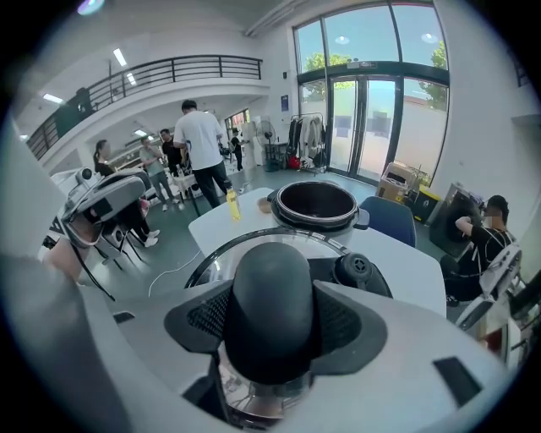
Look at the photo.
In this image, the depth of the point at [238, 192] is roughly 10 ft.
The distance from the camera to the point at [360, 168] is 10 ft.
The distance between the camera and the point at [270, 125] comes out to 13 ft.
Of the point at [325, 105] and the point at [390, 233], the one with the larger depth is the point at [325, 105].
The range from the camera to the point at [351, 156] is 10 ft.
